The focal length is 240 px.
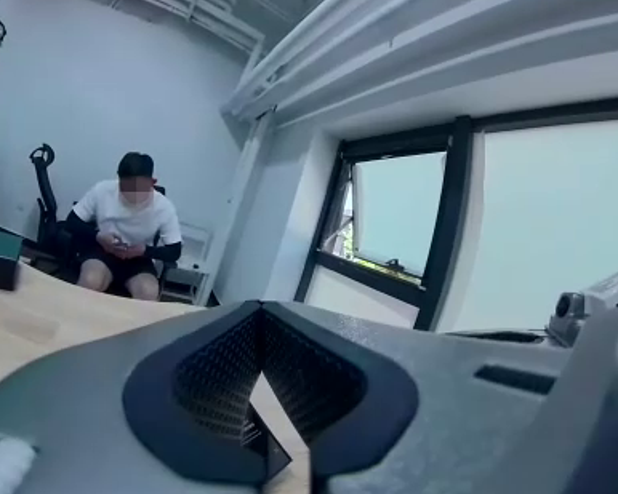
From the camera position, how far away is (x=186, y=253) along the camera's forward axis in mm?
2202

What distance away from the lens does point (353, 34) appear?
2.816ft

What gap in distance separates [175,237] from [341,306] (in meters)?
1.081

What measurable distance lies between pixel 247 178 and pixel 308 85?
3.190 ft

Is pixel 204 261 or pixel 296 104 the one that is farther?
pixel 204 261

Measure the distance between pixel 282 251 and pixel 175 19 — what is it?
2604mm

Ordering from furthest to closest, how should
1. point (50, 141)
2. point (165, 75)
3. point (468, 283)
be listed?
point (165, 75) → point (50, 141) → point (468, 283)

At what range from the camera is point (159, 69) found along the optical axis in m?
1.620

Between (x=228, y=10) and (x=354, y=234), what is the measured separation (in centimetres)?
231.7

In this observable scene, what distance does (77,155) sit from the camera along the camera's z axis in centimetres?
143.3

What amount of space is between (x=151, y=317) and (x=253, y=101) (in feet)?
6.285

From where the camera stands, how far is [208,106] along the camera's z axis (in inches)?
79.37

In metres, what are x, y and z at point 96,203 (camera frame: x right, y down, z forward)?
(-1.072, -0.167, 0.937)

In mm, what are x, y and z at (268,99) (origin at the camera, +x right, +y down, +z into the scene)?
(-293, -1143, 1632)

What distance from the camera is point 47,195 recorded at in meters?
1.017

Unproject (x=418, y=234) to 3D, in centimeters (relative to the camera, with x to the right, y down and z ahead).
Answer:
(65.7, -5.9, 144.3)

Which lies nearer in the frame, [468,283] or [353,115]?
[468,283]

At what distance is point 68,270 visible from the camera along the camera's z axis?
975 mm

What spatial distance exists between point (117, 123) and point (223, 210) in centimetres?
131.3

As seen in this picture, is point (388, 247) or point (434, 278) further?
point (388, 247)

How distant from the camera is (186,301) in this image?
210.5 cm

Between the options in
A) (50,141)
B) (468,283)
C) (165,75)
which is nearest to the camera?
(468,283)

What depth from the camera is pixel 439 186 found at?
1277mm
